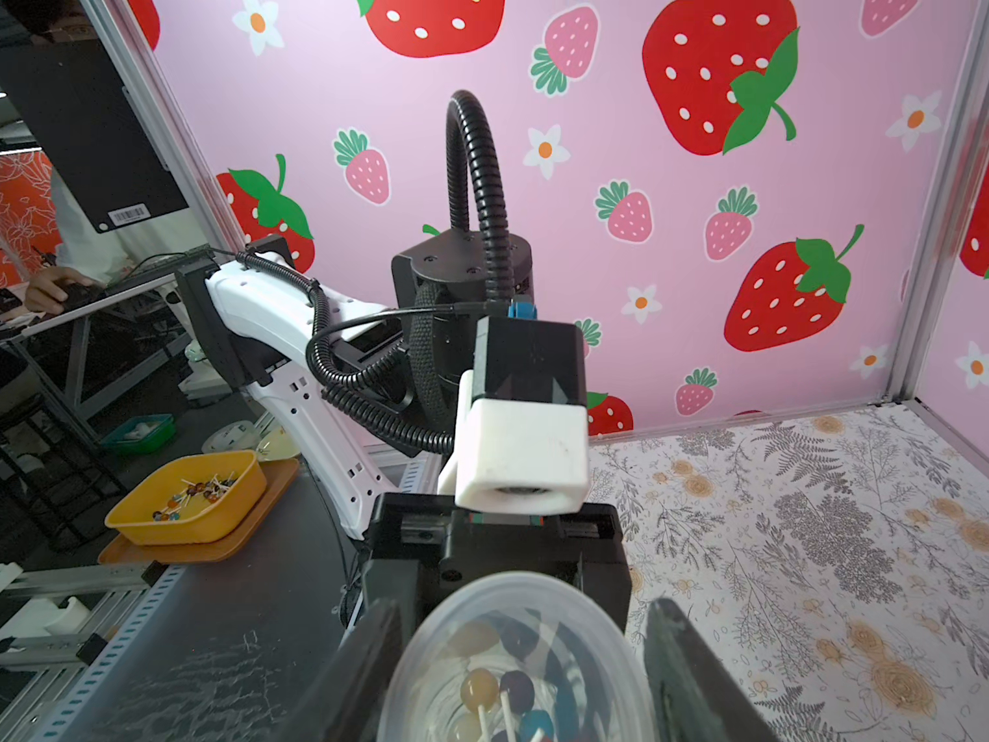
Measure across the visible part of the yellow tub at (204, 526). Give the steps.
Actual span ≈ 26.3 cm
Edge pixels: (113, 508), (263, 492)
Span in pixels = sqrt((263 - 113)^2 + (508 - 492)^2) = 151 px
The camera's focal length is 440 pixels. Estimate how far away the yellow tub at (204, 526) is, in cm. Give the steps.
Distance = focal length * actual span / span in pixels = 440 * 26.3 / 151 = 76.6 cm
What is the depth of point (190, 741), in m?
0.497
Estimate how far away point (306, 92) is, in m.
0.581
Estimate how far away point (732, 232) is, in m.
0.639
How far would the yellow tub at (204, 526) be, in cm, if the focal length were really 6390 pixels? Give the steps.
Distance = focal length * actual span / span in pixels = 6390 * 26.3 / 151 = 1113.0 cm
